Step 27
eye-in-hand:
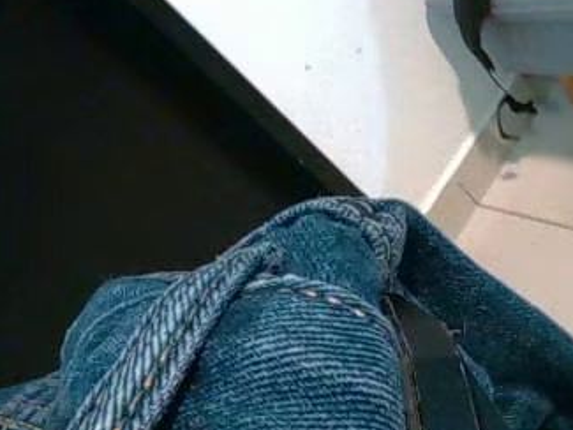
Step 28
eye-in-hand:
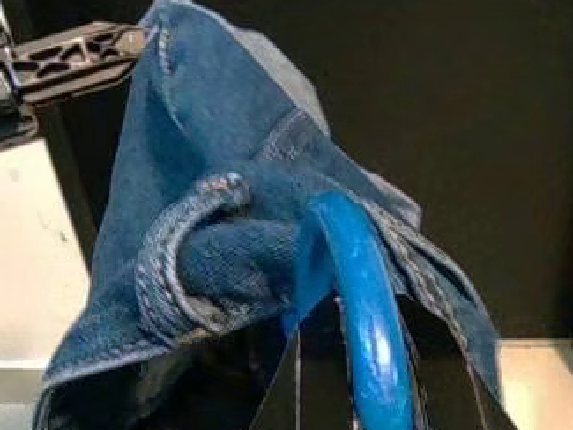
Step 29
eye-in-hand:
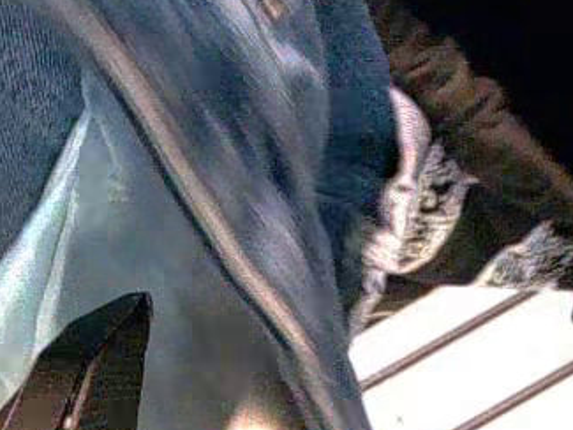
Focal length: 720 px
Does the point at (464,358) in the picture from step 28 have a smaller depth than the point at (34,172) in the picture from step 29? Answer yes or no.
Yes

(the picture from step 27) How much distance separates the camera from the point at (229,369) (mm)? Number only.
72

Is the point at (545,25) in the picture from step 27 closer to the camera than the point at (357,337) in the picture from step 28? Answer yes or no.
No

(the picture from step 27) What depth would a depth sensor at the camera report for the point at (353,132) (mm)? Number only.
1102

